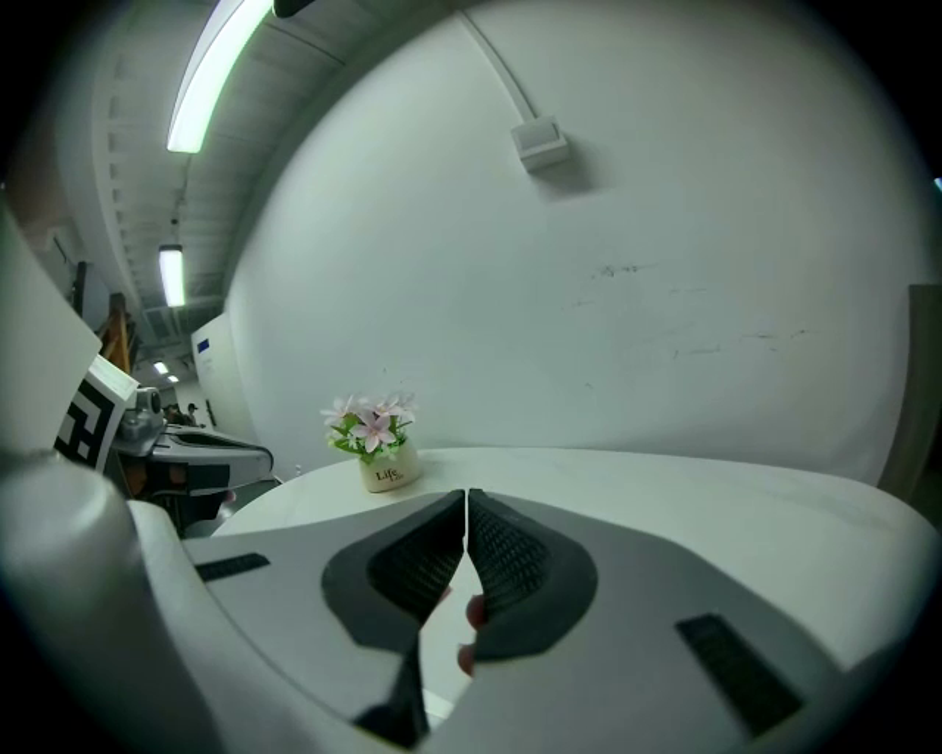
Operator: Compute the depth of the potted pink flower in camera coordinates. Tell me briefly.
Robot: 0.340m from the camera.
